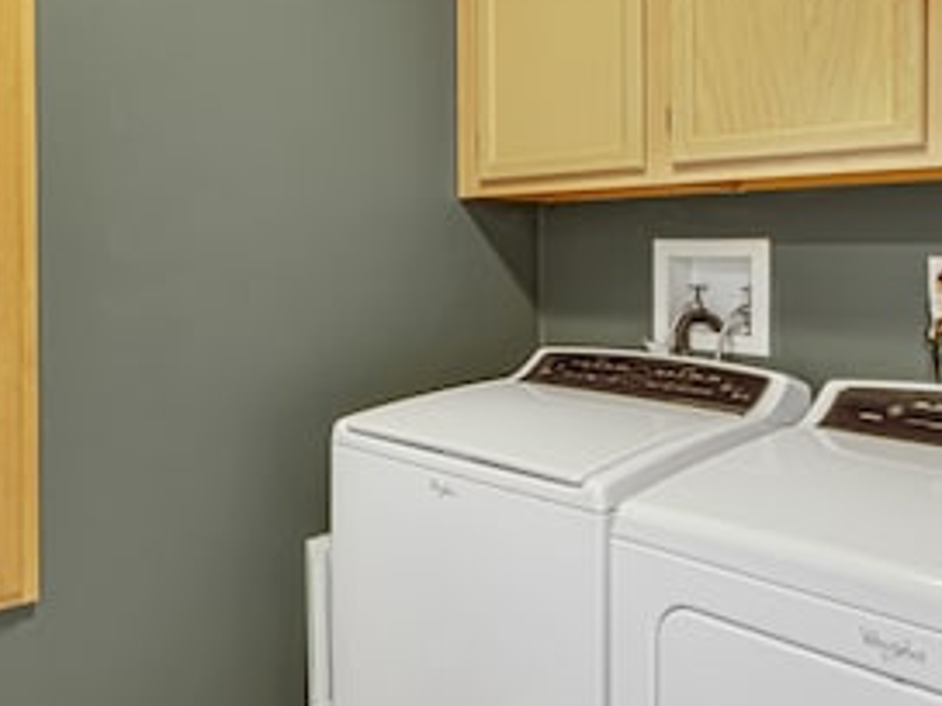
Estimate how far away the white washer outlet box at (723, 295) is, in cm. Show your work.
Edges: (652, 298), (770, 298)
Physical span ≈ 28.5 cm
Span in the image = 770 − 652 = 118 px
Focal length ≈ 880 px
Depth = focal length × physical span ÷ span in the image = 880 × 28.5 ÷ 118 = 212.5 cm
